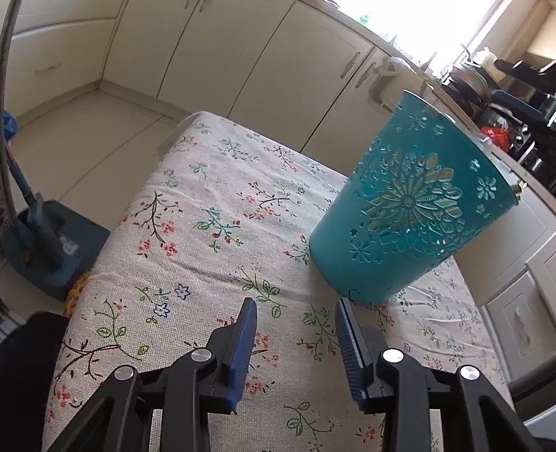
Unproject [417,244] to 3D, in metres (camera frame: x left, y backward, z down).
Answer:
(-0.098, -0.168, 0.012)

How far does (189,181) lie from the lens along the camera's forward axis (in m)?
0.217

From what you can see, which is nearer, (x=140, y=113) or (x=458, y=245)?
(x=458, y=245)

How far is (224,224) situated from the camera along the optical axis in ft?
0.671

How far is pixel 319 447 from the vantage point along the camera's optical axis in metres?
0.110

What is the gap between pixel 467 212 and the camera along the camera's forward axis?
141 mm

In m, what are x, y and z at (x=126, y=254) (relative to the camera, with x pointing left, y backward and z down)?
(0.093, -0.142, 0.016)

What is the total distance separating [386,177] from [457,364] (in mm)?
243

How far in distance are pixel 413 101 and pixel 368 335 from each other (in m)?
0.150

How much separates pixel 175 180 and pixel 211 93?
1.039 m

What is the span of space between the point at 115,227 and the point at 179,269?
2.22 inches

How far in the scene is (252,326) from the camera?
10.6 cm

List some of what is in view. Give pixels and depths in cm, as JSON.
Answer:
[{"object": "floral tablecloth", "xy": [192, 225], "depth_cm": 18.6}, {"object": "teal cut-out utensil holder", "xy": [412, 203], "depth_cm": 15.7}]

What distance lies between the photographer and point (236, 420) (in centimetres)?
10.6

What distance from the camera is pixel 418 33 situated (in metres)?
1.161

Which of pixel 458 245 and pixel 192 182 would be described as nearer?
pixel 458 245

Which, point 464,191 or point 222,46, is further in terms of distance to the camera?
point 222,46

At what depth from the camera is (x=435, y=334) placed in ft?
0.803
